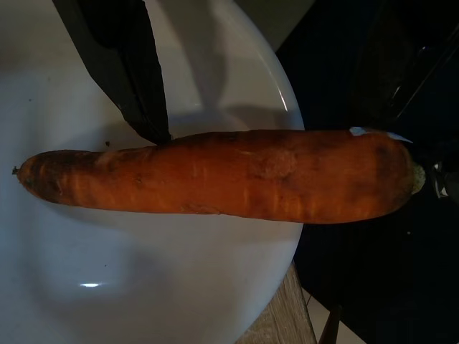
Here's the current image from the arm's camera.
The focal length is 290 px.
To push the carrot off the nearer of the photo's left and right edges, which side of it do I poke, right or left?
Left
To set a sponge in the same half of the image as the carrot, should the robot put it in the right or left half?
Right
